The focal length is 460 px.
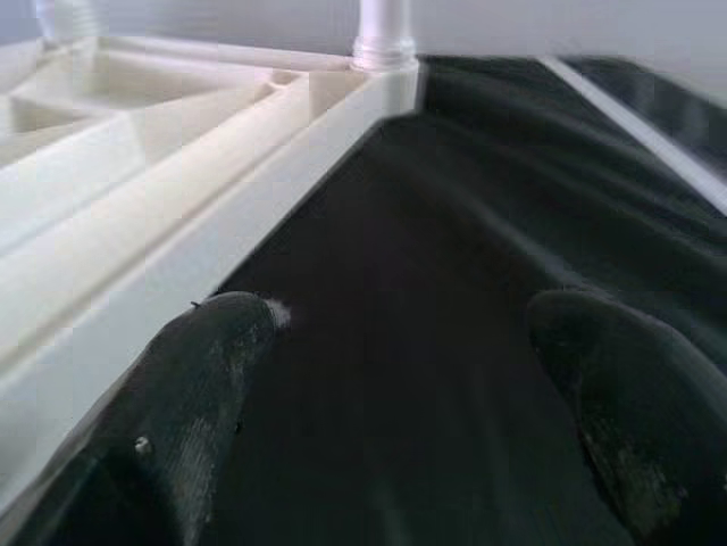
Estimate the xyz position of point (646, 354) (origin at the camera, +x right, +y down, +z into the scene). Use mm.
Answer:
(42, 13, 67)

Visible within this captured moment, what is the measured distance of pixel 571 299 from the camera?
0.280ft

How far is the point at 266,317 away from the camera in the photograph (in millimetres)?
99

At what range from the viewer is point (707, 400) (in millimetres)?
62

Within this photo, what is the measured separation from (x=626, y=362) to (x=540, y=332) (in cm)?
2.5

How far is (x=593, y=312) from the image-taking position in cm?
7.8

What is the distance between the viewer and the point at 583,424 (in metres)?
0.077

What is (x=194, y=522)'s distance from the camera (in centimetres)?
6.6

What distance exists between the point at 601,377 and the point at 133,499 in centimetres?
6.8

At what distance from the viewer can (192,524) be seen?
2.55 inches

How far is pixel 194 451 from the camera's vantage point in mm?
64

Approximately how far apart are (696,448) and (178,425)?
0.069m

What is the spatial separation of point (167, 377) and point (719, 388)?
0.249 feet

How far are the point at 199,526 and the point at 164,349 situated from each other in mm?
27

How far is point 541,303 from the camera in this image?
0.311ft

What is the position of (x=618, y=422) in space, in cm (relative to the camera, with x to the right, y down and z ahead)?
(3.7, 2.2, 6.6)

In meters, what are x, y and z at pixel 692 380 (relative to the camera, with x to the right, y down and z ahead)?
(0.047, 0.016, 0.065)
